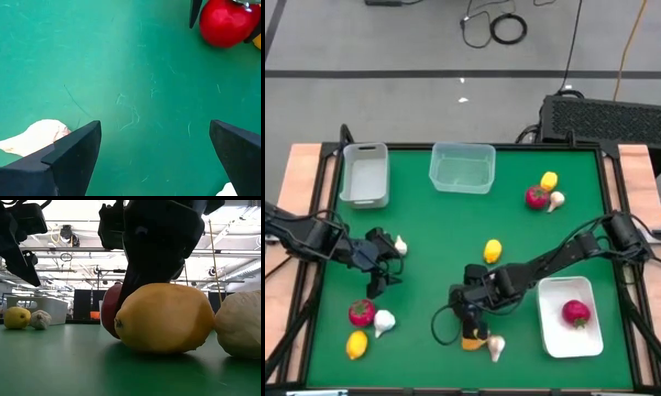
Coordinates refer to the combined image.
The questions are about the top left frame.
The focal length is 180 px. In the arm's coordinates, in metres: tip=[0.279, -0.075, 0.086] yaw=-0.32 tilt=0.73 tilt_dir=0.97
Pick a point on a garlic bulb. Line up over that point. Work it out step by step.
Garlic bulb: pixel (34, 138)
Where the gripper would land: (128, 145)
Error right in the image ~ -0.087 m
Error up in the image ~ 0.001 m
Image right, in the arm's axes = (cos(yaw), sin(yaw)) = (cos(-0.32), sin(-0.32)) = (0.949, -0.315)
Image up, in the arm's axes = (-sin(yaw), cos(yaw)) = (0.315, 0.949)
Move = error right * image right + error up * image up = -0.087 * (0.949, -0.315) + 0.001 * (0.315, 0.949) = (-0.082, 0.028) m
Goal = tip + move = (0.279, -0.075) + (-0.082, 0.028) = (0.197, -0.047) m
Distance to move = sqrt((-0.082)**2 + 0.028**2) = 0.087 m
Lined up before the move (within 0.02 m)? 0.087 >= 0.02, so no
